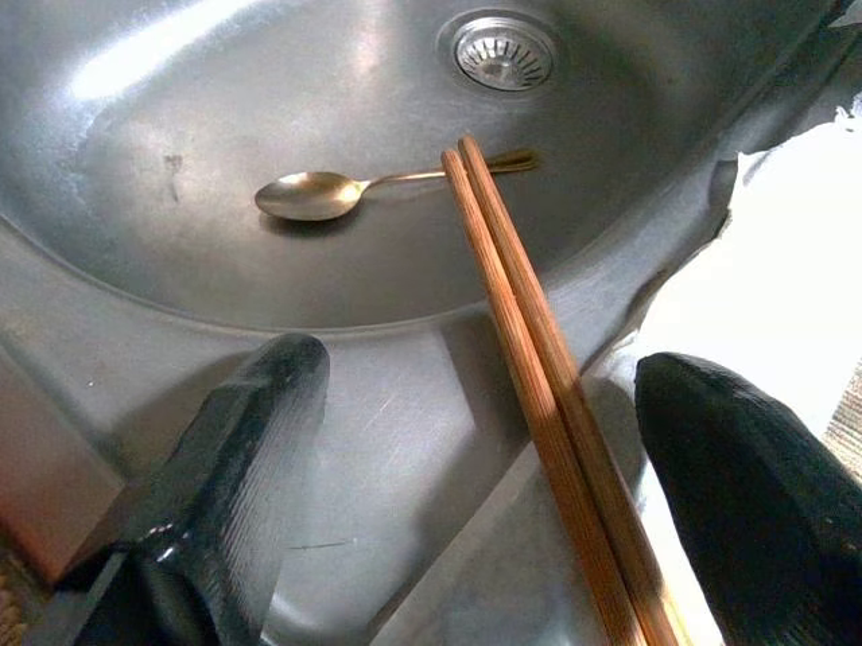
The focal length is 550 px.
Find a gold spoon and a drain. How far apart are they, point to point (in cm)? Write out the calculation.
Gold spoon: pixel (301, 195), depth ≈ 35.0 cm
Drain: pixel (501, 53), depth ≈ 45.2 cm
Gap across the image ≈ 20.2 cm
Depth gap = 45.2 - 35.0 = 10.2 cm
Distance = √(gap across the image² + depth gap²) = √(20.2² + 10.2²) = 22.6 cm
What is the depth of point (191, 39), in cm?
39.6
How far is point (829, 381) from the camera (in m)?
0.125
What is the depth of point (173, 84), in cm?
38.5
